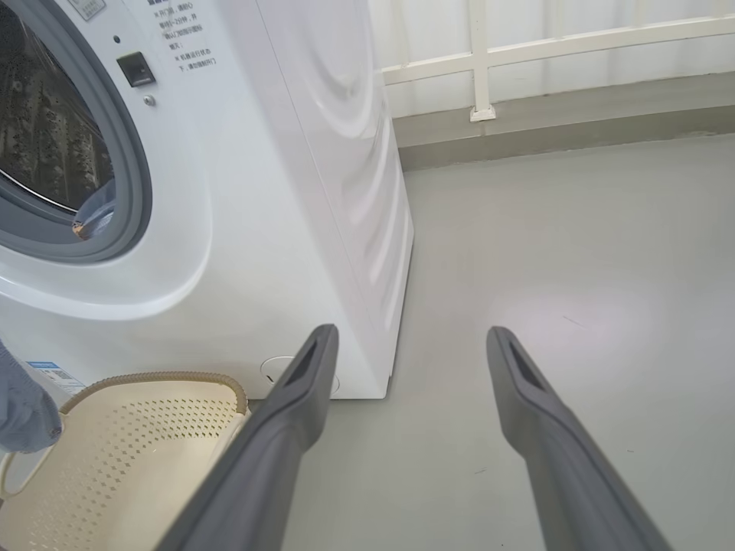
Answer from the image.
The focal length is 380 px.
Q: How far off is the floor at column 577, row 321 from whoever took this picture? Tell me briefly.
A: About 51.9 centimetres from the camera.
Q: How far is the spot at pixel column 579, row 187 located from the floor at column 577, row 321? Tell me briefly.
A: Roughly 37.7 centimetres.
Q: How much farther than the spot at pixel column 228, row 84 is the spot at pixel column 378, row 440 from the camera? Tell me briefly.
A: The spot at pixel column 378, row 440 is farther by 22.4 centimetres.
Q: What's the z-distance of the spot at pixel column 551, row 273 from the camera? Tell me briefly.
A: I'd say 60.2 centimetres.
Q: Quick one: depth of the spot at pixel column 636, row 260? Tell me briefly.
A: About 56.7 centimetres.
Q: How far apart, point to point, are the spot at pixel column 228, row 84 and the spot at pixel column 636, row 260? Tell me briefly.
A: That's roughly 62.2 centimetres.
